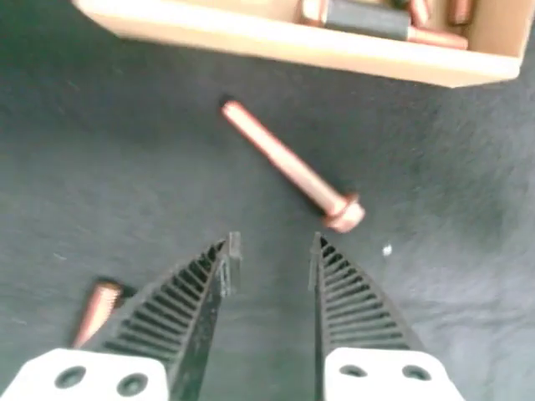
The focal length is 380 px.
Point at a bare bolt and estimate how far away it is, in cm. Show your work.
Location: (288, 167)
Edges: (226, 120), (358, 223)
Size in the image = √((358 − 226)² + (223 − 120)²) = 167 px
Real size ≈ 7.4 cm
Distance = focal length × real size ÷ size in the image = 380 × 7.4 ÷ 167 = 16.8 cm
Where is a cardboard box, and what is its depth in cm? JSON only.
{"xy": [252, 38], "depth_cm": 12.4}
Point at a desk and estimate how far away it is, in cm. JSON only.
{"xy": [126, 167], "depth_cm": 16.4}
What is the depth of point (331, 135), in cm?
17.0
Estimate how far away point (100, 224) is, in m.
0.168
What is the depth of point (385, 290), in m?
0.186
